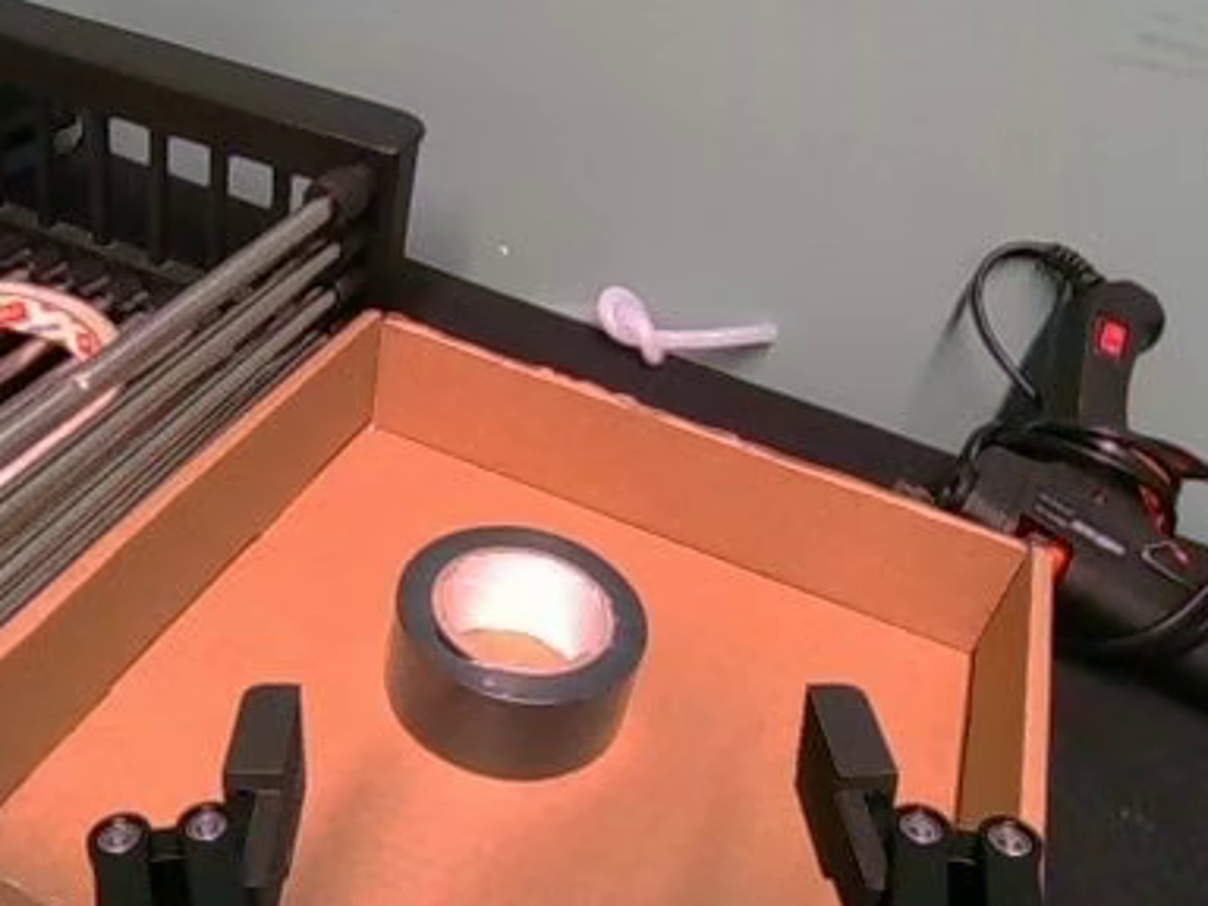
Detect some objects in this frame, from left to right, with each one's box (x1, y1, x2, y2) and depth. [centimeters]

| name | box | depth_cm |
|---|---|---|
| gray duct tape roll | [387, 525, 648, 780] | 31.4 |
| white plastic hook | [595, 286, 777, 365] | 45.0 |

